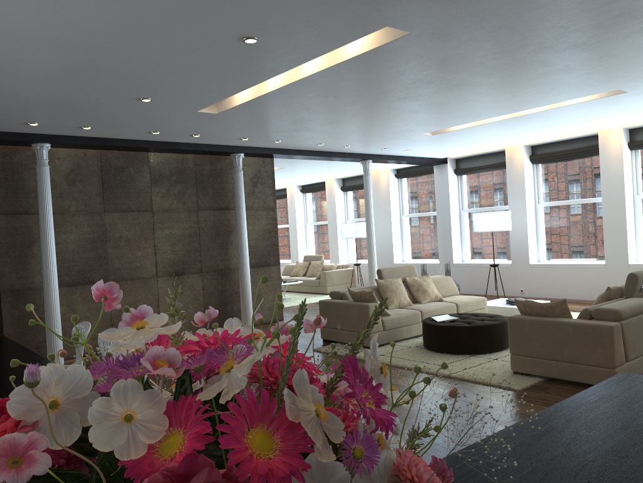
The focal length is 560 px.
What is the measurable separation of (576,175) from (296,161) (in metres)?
5.40

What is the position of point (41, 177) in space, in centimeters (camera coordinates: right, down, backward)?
(-362, -82, -720)

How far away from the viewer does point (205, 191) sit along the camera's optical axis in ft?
29.6

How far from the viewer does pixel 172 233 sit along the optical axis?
8.63 m

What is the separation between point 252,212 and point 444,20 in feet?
19.7

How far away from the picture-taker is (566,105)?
7350 millimetres

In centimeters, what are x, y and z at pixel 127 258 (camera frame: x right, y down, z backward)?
(-285, 24, -818)

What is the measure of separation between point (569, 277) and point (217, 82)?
25.8 feet

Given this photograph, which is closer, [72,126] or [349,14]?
[349,14]

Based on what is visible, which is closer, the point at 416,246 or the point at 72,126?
the point at 72,126

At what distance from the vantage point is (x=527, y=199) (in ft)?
36.0

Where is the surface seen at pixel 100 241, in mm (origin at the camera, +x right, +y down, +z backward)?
(-3154, -4, -7935)

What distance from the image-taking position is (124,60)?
14.6ft

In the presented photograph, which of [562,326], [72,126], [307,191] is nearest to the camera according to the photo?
[562,326]

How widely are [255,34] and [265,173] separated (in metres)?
5.73

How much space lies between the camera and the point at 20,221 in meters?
7.29

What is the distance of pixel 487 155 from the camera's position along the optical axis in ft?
39.0

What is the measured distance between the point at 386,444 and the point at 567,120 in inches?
351

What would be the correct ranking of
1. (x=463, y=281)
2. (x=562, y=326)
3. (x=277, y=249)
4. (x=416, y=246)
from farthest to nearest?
1. (x=416, y=246)
2. (x=463, y=281)
3. (x=277, y=249)
4. (x=562, y=326)

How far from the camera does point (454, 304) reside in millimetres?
8202

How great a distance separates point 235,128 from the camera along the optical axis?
24.6 feet

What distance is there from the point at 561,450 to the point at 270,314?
8518 millimetres
